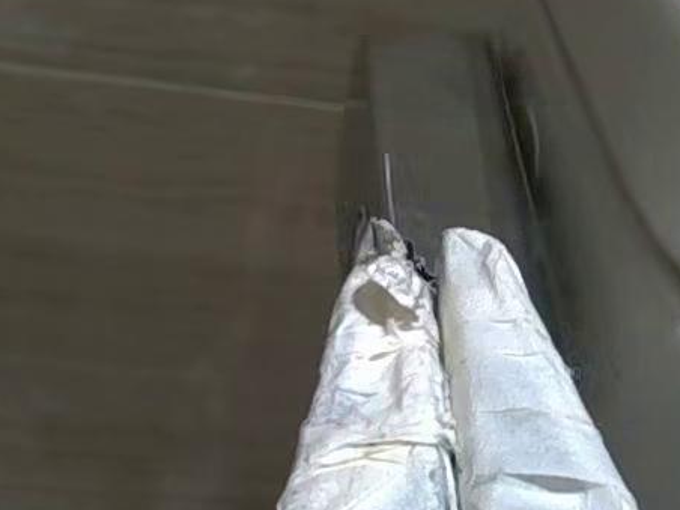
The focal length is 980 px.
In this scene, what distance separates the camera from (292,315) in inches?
17.97

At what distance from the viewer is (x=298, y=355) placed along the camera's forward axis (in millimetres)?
472

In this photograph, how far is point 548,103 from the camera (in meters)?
0.168

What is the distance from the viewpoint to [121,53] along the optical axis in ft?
1.200

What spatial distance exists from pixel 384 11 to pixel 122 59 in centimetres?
9.8

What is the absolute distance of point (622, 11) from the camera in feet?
0.467

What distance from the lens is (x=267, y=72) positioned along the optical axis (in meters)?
0.376

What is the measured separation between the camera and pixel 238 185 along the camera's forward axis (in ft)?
1.334

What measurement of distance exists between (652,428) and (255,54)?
26.6 centimetres

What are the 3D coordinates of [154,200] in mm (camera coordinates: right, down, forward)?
(-77, -22, 409)

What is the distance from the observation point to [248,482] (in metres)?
0.532

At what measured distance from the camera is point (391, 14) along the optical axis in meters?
0.365

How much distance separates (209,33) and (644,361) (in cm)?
26.6

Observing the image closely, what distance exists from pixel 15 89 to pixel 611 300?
11.42 inches

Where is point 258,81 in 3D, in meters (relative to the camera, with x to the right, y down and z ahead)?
(-0.031, -0.065, 0.377)

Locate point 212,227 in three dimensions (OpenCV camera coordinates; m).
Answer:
(-0.054, -0.011, 0.420)
